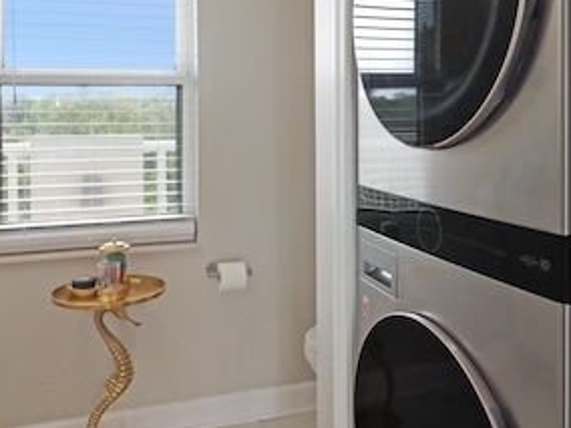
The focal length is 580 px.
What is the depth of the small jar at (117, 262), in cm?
219.1
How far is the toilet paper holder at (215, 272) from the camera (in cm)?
252.0
